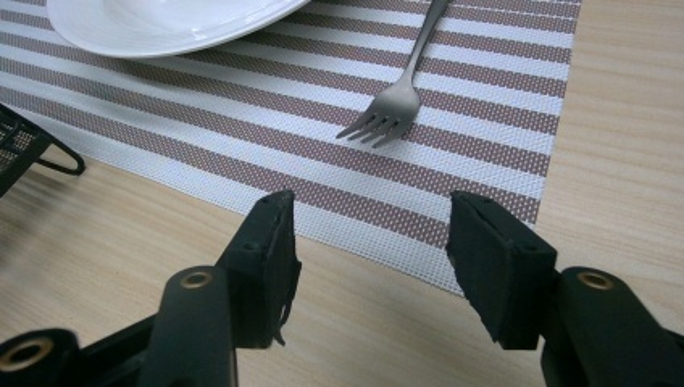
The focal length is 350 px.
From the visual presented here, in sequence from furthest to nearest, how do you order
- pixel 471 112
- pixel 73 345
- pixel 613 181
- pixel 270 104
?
1. pixel 270 104
2. pixel 471 112
3. pixel 613 181
4. pixel 73 345

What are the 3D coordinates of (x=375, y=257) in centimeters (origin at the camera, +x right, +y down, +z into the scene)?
(1.4, 2.6, 14.2)

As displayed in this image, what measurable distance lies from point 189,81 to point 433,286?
18.1 centimetres

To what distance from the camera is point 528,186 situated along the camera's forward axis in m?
0.146

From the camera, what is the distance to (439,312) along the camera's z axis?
5.07 inches

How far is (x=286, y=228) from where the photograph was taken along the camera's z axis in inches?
3.46

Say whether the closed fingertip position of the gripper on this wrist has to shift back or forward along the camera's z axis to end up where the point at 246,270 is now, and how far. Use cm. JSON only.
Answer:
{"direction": "back", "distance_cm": 4.4}

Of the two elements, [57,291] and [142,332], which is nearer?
[142,332]

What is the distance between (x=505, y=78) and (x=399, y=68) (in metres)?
0.054

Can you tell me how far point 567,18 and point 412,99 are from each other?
99mm

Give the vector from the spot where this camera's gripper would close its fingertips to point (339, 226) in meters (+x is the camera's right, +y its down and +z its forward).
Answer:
(-0.010, 0.008, 0.039)

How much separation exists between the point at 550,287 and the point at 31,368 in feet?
0.288

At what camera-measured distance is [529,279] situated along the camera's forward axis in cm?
6.9

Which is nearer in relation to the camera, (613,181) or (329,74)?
(613,181)

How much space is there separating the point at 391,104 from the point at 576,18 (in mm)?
113

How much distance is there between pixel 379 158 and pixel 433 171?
25 mm

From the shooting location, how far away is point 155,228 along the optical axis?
16.6 cm

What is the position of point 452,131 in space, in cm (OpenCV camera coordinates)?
(5.2, -2.9, 16.5)

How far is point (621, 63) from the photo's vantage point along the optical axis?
16.8 centimetres

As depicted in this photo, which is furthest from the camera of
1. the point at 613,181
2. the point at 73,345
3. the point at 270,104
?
the point at 270,104

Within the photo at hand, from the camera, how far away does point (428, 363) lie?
0.399ft

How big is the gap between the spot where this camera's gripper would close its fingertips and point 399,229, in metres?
0.038

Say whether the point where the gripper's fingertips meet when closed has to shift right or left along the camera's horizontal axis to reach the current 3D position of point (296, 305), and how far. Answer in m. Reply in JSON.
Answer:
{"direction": "left", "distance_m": 0.027}

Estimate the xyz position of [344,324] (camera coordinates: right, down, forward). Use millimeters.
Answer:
(1, 50, 132)

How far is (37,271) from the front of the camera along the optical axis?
0.165 m

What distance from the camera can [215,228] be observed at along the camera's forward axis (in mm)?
161

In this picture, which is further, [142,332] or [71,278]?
[71,278]
